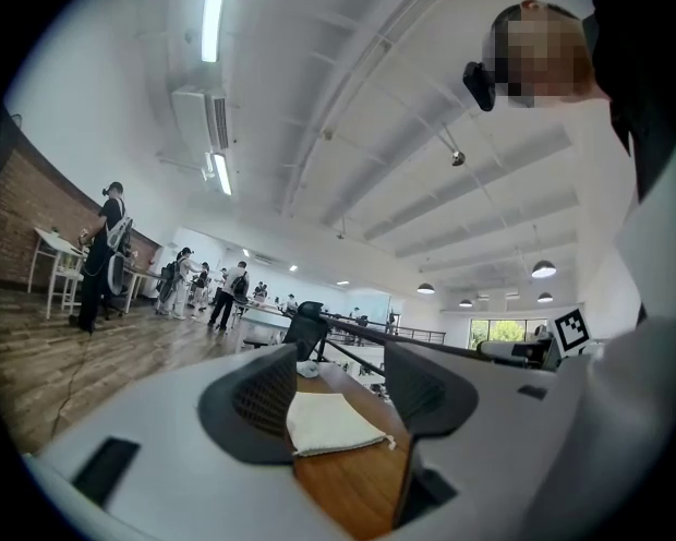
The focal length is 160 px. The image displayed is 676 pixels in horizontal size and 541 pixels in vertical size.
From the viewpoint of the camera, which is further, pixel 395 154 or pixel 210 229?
pixel 210 229

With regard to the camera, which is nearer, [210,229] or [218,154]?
[218,154]

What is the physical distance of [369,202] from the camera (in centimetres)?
351.8

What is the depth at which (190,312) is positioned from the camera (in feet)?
11.181

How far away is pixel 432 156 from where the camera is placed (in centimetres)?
208.0

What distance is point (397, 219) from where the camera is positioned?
391.0 cm

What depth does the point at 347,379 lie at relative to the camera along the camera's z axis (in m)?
0.803

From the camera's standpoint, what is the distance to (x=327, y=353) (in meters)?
4.121

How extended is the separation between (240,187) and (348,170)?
258.7 centimetres

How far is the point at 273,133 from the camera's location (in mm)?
2003

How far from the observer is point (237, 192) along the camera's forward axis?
3419 millimetres

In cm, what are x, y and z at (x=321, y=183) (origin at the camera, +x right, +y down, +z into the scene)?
(-35.1, -179.0, 311.9)

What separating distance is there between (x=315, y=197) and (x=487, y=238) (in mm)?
4459

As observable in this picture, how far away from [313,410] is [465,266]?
5760 millimetres

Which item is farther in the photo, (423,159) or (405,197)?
(405,197)

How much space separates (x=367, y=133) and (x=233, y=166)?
8.681 ft

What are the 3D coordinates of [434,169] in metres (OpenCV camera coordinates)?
(1.675, -1.745, 2.312)

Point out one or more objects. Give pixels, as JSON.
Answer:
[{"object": "bag", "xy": [329, 422]}]
